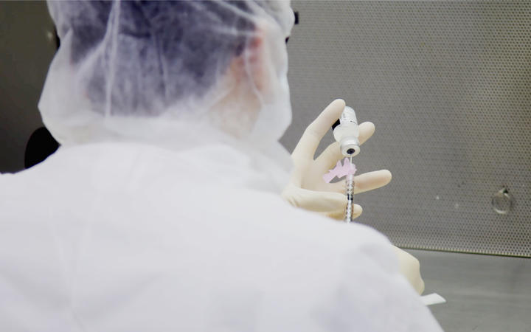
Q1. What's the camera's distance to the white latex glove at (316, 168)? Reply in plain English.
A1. Roughly 96.5 cm.

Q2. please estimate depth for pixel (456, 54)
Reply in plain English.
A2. Its depth is about 114.3 cm.

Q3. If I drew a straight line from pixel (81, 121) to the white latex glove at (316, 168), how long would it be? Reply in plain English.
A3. Around 32.7 cm, point to point.

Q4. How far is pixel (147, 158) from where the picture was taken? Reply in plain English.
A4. Somewhere near 66.9 cm.

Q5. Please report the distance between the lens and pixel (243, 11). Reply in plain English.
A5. The camera is 69.5 cm from pixel (243, 11).

